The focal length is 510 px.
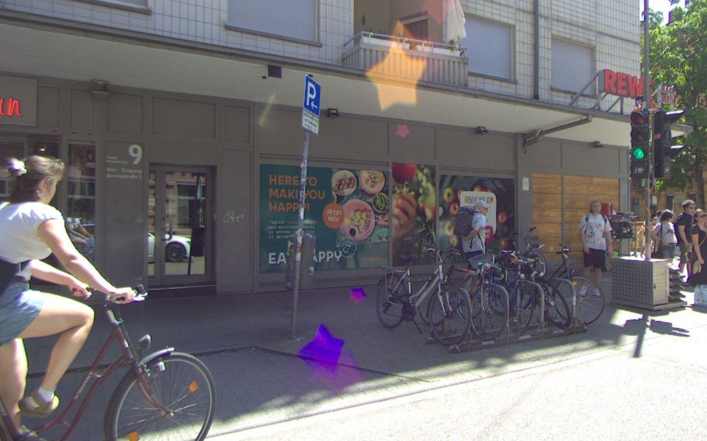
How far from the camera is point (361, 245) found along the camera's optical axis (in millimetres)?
10357

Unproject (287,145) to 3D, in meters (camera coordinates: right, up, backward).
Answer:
(-1.24, 1.37, -9.65)

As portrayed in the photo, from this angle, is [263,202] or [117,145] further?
[263,202]

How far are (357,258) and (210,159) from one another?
3.42m

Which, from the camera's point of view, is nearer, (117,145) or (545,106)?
(117,145)

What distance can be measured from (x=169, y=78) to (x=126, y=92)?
0.78 m

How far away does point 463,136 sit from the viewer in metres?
11.7

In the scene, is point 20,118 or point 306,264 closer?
point 306,264

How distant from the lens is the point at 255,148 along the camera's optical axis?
9.35 metres

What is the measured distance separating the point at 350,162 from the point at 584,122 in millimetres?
5653

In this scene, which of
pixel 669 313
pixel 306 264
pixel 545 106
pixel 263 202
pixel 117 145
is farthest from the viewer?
pixel 545 106

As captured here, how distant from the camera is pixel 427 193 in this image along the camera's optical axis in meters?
11.2

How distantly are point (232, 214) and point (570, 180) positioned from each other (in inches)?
358

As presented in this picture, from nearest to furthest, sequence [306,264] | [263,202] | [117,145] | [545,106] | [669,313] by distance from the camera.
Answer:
[306,264] < [669,313] < [117,145] < [263,202] < [545,106]

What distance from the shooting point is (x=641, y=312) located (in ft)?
25.3

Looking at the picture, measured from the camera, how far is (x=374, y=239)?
1054 centimetres

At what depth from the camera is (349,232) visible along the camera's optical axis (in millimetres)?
10208

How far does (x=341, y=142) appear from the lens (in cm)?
1014

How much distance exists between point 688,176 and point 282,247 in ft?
117

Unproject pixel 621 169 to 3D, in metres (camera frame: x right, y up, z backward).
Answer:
(7.83, 1.44, -14.36)

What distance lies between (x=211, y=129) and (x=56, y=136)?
2.32 meters

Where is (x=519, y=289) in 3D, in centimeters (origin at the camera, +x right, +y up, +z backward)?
(224, -89, -675)

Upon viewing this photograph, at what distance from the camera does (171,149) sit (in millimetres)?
8709
